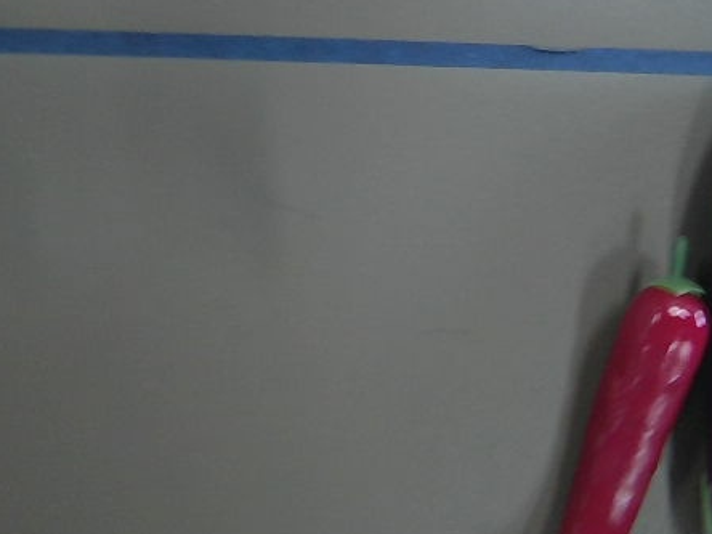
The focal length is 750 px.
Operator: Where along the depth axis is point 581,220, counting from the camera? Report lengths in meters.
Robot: 0.286 m.
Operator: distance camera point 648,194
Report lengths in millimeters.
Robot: I'd estimate 286 mm.
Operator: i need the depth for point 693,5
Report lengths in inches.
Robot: That's 11.2 in.
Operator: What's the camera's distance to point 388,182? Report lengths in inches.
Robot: Close to 11.2 in.
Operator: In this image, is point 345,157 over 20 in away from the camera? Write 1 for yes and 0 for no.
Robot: 0
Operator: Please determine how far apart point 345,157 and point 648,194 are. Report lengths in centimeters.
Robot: The distance is about 11.9 cm.
